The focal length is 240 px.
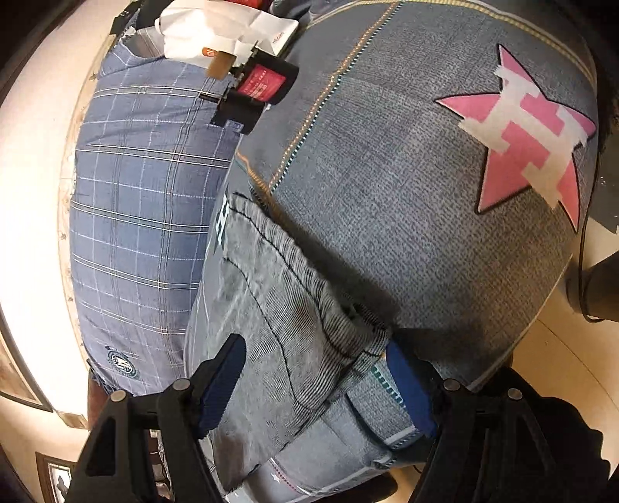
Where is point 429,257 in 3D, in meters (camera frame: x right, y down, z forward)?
(0.054, -0.007, 0.103)

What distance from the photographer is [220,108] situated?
0.777ft

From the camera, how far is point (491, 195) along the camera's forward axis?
8.0cm

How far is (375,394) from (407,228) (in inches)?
3.76

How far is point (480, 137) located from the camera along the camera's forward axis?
0.08 meters

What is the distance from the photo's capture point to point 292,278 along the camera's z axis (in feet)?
0.49

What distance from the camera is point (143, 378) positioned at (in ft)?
2.12

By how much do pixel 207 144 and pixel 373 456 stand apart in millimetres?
540

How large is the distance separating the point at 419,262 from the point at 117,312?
2.502 ft

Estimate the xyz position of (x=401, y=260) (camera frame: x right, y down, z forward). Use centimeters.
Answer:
(4.3, -0.6, 11.4)

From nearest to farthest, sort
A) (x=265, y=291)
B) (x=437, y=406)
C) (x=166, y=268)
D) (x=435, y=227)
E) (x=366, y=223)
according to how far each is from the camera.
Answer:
1. (x=437, y=406)
2. (x=435, y=227)
3. (x=366, y=223)
4. (x=265, y=291)
5. (x=166, y=268)

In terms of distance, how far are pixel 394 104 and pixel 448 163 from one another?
53 millimetres

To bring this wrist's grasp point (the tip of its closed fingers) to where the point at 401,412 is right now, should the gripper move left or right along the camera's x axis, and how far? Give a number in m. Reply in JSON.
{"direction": "right", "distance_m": 0.048}

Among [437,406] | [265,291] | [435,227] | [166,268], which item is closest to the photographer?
[437,406]

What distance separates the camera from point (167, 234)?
46.6cm

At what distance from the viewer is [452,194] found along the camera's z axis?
94 mm

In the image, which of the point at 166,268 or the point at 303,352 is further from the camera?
the point at 166,268

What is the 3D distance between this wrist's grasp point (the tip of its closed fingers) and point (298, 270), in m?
0.04

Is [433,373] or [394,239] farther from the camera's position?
[394,239]

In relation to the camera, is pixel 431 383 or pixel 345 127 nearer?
pixel 431 383

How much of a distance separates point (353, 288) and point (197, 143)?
45.5 cm

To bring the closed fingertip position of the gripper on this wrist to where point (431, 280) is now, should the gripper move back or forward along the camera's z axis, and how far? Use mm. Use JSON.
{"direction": "back", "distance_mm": 26}

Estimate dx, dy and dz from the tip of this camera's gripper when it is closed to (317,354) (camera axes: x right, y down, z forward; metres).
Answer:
(0.000, 0.010, 0.001)

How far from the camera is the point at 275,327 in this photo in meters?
0.17

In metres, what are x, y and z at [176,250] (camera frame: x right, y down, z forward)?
(-0.323, -0.052, 0.493)

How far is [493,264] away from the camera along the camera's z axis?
0.08m

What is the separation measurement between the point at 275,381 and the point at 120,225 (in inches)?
21.41
